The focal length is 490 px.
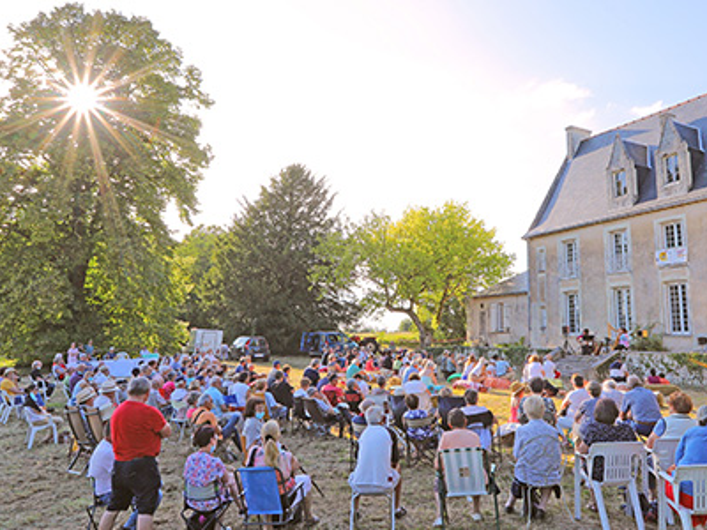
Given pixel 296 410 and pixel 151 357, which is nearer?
pixel 296 410

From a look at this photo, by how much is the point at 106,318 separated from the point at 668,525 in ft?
73.7

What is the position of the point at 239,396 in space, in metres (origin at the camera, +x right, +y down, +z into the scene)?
(-2.13, 2.51, 9.65)

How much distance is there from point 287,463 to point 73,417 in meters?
4.87

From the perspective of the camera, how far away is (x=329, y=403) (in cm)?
1041

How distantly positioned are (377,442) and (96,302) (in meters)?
19.8

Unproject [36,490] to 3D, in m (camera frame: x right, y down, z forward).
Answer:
(-4.32, 3.10, 7.23)

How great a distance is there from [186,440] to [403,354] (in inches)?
471

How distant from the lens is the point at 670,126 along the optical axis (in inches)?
763

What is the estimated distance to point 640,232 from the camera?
1987 centimetres

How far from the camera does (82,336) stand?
72.1 ft

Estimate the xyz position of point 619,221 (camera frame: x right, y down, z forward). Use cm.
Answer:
(1171, -190, 2076)

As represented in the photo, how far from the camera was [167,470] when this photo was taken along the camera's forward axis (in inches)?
319

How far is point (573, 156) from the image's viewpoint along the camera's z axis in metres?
26.5

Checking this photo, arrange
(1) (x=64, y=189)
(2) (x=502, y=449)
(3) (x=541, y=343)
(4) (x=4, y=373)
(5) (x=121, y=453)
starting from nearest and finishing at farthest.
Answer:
1. (5) (x=121, y=453)
2. (2) (x=502, y=449)
3. (4) (x=4, y=373)
4. (1) (x=64, y=189)
5. (3) (x=541, y=343)

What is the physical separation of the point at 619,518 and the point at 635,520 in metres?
0.20

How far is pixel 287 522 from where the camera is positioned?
5124 mm

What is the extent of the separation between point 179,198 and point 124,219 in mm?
2782

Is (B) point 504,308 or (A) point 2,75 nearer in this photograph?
(A) point 2,75

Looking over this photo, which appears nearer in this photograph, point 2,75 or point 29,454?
point 29,454

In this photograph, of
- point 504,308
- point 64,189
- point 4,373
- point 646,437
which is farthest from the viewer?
point 504,308

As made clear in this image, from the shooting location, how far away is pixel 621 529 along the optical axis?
4.96 metres

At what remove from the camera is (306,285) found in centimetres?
3687
